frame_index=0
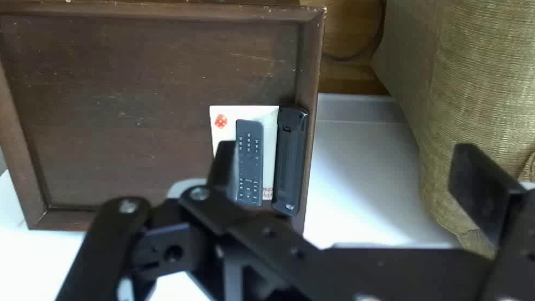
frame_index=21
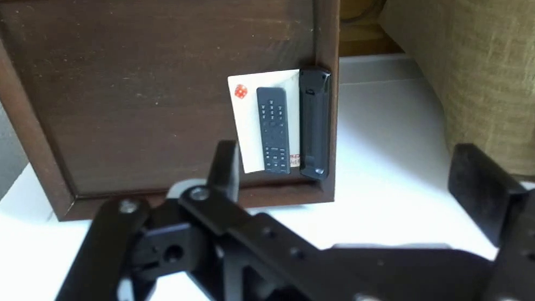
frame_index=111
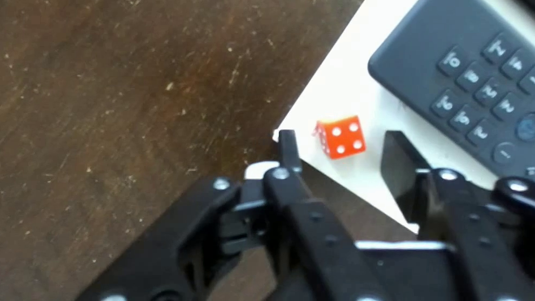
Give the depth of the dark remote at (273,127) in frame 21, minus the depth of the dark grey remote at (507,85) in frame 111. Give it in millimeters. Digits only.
478

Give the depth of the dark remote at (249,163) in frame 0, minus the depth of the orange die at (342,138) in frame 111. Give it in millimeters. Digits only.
490

